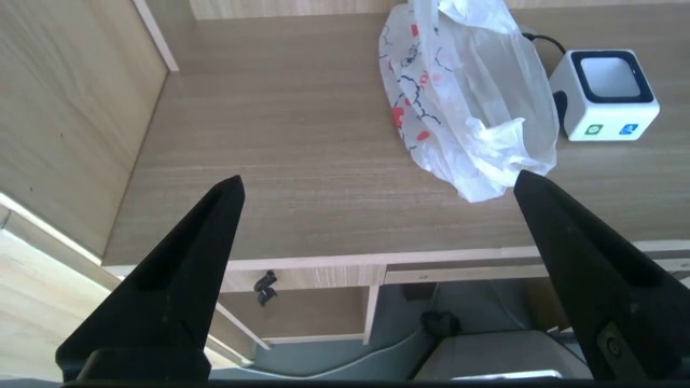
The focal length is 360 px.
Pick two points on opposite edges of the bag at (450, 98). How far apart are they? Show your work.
True span ≈ 20.7 cm
Endpoints: (393, 115), (545, 72)
Span in pixels = √((545 - 393)² + (115 - 72)²) = 158 px
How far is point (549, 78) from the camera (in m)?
0.53
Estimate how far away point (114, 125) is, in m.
0.41
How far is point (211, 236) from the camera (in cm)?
10.3
